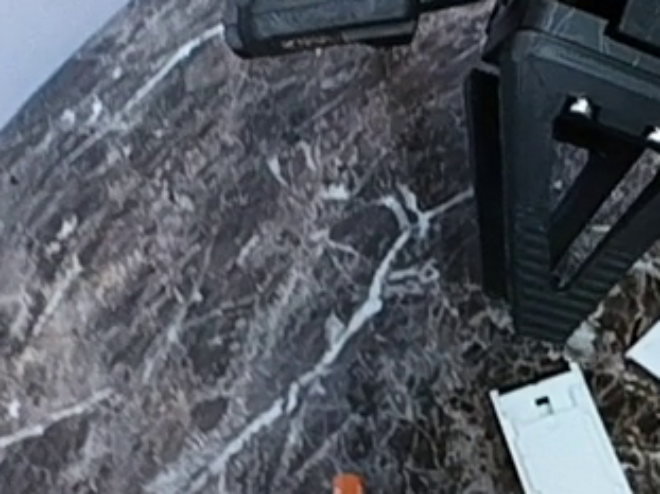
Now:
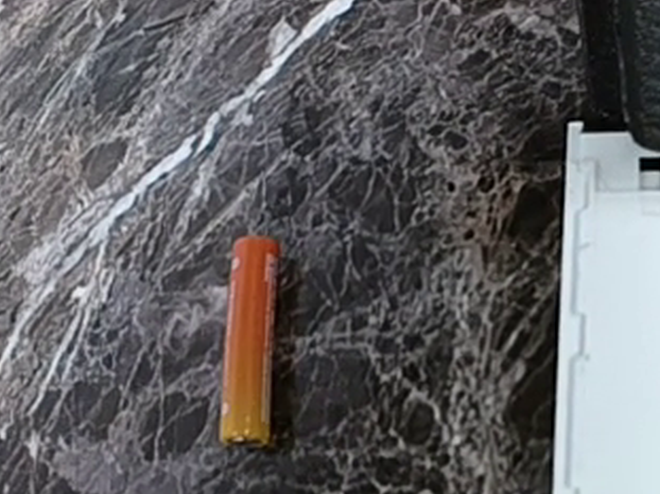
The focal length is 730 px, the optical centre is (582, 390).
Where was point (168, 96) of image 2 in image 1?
[255, 367]
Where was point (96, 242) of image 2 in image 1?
[216, 473]
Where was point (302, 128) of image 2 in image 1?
[362, 398]
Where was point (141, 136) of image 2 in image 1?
[238, 396]
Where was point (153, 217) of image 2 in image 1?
[261, 457]
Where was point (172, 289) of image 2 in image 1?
out of view
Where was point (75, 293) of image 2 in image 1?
out of view
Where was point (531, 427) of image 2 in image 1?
out of view
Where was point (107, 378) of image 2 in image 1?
out of view
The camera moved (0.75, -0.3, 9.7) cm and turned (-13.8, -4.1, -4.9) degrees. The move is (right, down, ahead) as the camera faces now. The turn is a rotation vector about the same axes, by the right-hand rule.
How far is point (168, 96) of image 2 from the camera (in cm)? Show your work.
In image 1: (255, 367)
Lens distortion: too large to triangulate
Depth ≈ 16.5 cm
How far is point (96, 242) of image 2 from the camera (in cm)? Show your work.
In image 1: (216, 473)
Lens distortion: too large to triangulate
Depth ≈ 15.5 cm
